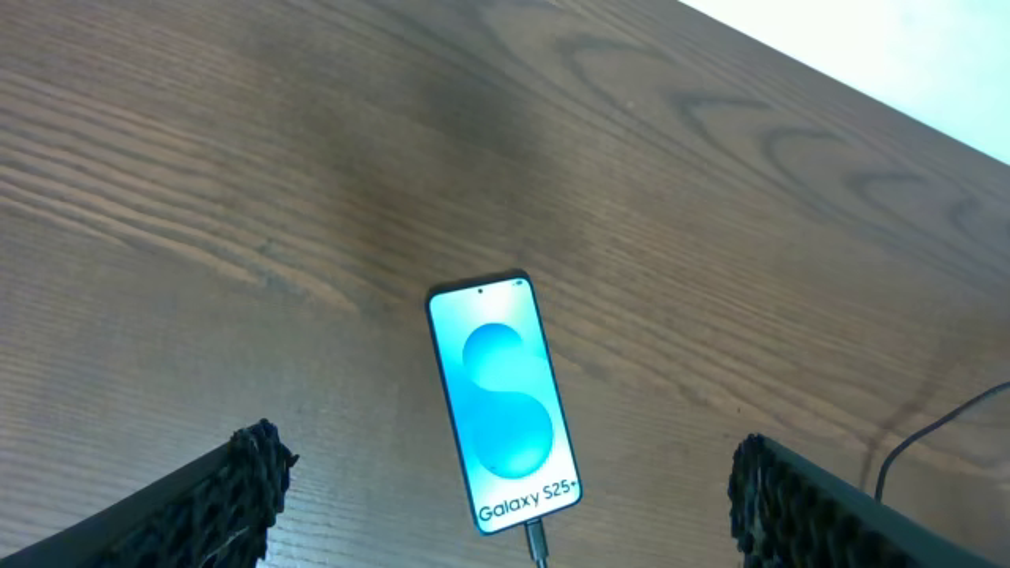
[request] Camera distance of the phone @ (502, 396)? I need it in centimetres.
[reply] That's 33.6 centimetres.
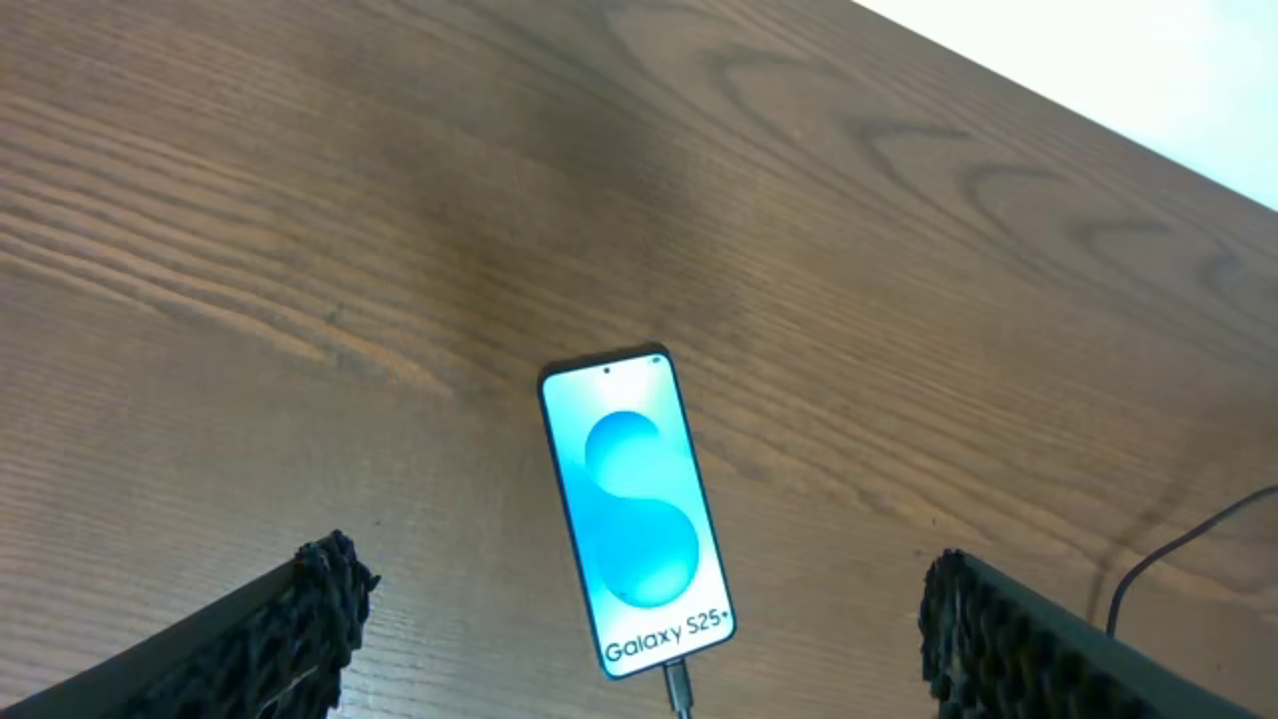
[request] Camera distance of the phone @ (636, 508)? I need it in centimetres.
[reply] That's 33.6 centimetres.
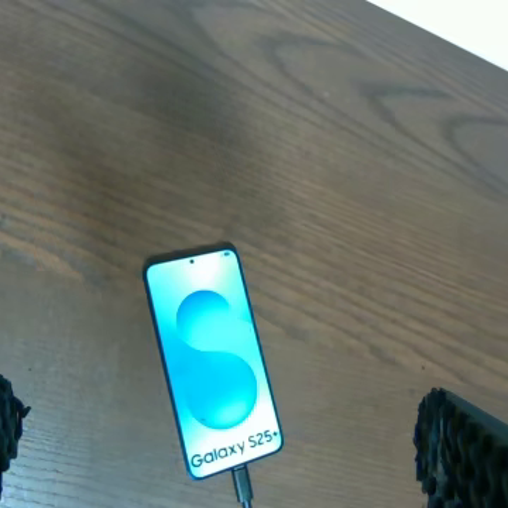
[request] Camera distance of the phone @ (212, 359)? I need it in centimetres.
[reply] That's 33.5 centimetres.
